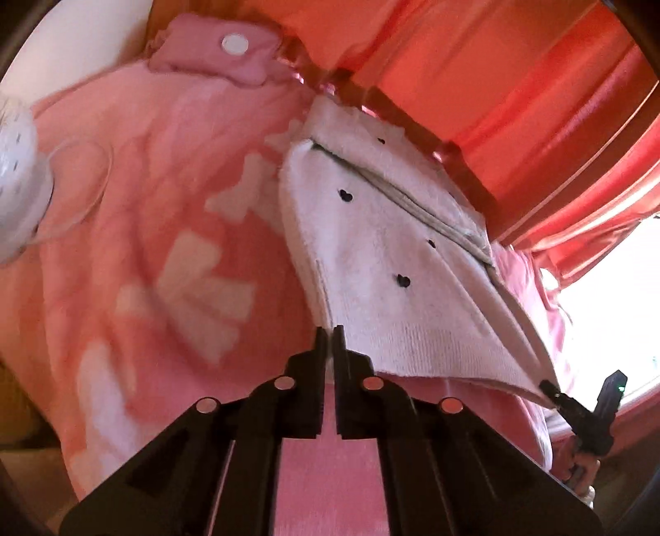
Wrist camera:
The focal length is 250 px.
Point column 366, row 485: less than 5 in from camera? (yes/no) No
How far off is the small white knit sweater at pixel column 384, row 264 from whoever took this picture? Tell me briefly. 10.4 in.
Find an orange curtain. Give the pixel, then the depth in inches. column 495, row 83, 13.2 in
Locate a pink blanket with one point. column 165, row 256
